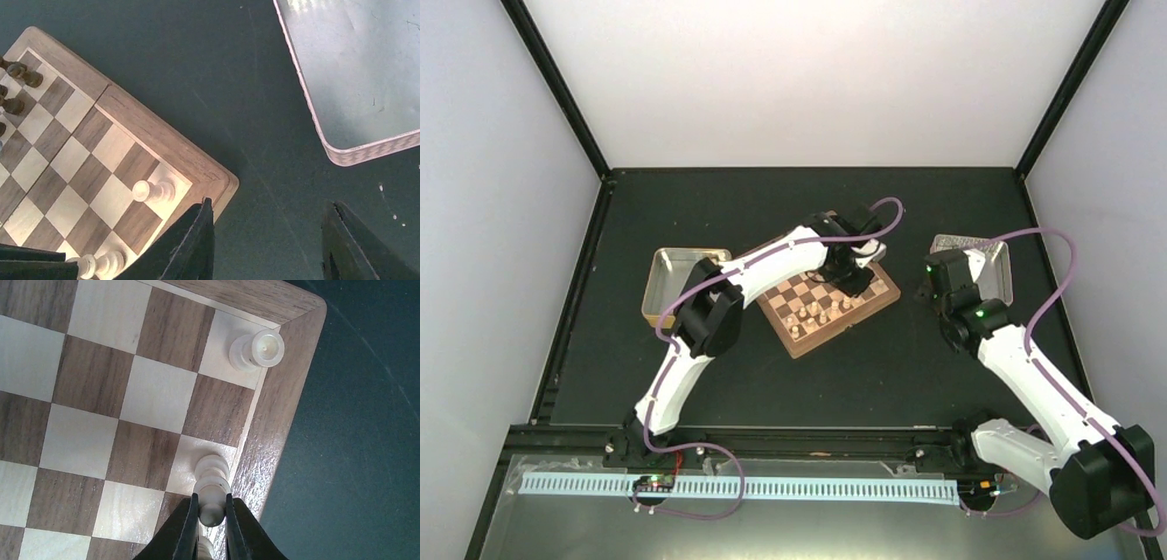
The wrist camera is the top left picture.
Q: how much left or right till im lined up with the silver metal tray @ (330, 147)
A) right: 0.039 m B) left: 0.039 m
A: A) right: 0.039 m
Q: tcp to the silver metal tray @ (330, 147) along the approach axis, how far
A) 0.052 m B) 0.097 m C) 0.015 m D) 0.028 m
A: B) 0.097 m
